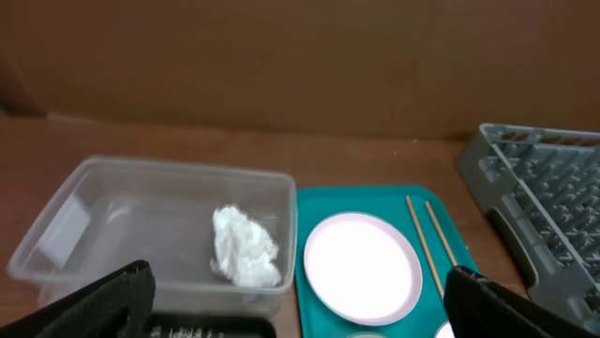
What's the spacing between the jaw tips and the plate seen at (361, 259) (millimeters)?
428
